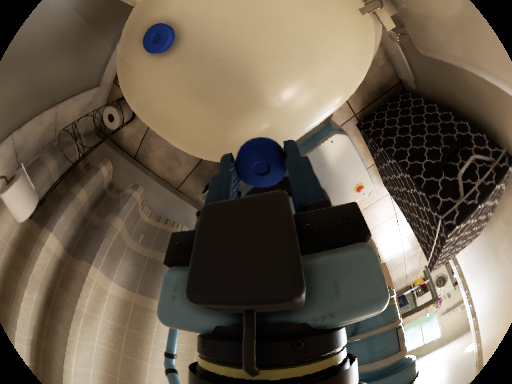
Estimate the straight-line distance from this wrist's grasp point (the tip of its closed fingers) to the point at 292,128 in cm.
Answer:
11.8

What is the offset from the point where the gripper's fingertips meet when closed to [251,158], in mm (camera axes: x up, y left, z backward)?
(-3, 8, 17)

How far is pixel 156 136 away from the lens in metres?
0.687

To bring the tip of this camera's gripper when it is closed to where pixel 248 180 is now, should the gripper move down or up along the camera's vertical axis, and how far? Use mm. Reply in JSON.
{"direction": "down", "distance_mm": 20}

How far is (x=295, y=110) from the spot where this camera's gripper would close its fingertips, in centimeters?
11.9

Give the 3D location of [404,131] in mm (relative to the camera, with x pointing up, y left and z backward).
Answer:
(205, -503, -409)

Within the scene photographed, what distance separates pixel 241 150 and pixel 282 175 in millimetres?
42

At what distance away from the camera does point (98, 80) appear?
38.1cm

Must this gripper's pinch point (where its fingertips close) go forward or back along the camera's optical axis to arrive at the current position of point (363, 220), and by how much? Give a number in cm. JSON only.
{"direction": "back", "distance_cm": 9.3}

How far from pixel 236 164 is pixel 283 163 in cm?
3.9

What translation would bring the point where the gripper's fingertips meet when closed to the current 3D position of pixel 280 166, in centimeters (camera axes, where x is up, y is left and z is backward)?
(-0.8, -1.6, 1.2)

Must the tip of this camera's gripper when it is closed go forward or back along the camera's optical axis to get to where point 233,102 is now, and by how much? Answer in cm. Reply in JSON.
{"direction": "forward", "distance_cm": 5.9}

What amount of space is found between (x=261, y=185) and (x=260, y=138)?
0.043 meters

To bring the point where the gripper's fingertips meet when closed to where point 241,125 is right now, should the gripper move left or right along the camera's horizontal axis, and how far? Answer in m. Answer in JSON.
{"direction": "left", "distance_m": 0.025}

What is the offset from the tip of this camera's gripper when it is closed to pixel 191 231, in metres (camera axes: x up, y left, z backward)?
(-0.050, 0.037, 0.074)

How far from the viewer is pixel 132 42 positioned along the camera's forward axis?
5.44 inches

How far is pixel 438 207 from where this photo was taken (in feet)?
0.790

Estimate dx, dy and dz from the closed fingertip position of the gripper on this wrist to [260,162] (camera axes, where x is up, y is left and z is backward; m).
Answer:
(-0.005, 0.000, 0.012)

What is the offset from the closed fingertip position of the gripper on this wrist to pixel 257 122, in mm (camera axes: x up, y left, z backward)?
(70, 2, -80)

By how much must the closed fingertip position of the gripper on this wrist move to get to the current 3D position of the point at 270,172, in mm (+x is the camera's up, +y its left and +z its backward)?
(-13, -8, 7)
